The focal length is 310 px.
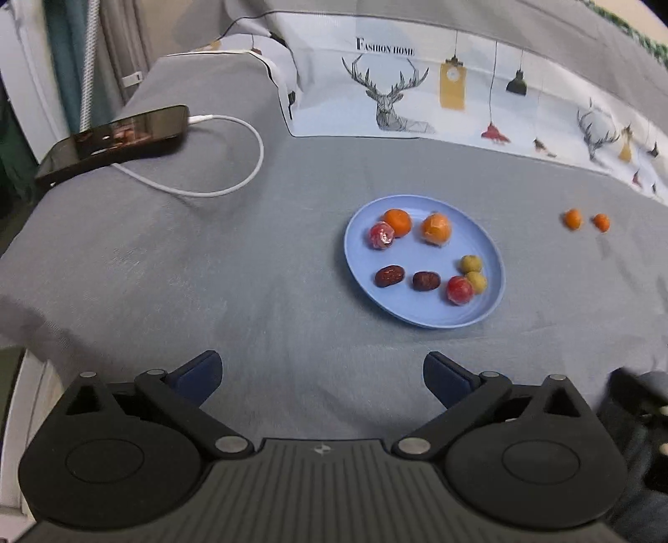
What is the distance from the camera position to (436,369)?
120 millimetres

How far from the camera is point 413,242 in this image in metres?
0.381

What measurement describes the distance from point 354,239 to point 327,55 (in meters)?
0.427

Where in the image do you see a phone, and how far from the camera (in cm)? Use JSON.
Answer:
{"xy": [113, 139], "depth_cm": 21.6}

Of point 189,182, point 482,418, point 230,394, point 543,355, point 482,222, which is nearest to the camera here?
point 482,418

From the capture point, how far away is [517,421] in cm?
6.2

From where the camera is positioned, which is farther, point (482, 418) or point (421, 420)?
point (421, 420)

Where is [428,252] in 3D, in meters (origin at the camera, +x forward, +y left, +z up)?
(0.373, -0.130, 0.032)

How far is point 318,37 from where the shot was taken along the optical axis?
48.5cm

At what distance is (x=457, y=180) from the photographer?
47.3cm

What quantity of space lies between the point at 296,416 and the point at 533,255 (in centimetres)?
38.9

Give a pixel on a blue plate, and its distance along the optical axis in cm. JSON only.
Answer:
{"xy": [417, 311], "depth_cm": 32.3}

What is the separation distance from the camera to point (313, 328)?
1.017 feet

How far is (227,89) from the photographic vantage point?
32.3 cm

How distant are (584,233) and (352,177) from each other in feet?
1.449

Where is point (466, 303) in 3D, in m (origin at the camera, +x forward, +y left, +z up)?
(0.329, -0.162, -0.029)

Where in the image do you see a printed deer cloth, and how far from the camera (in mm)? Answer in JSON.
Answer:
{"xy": [417, 96], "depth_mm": 569}

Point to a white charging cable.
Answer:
(261, 150)

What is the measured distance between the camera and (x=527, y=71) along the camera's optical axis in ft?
1.584

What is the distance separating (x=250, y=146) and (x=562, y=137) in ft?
2.545

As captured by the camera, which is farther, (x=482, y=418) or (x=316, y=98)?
(x=316, y=98)
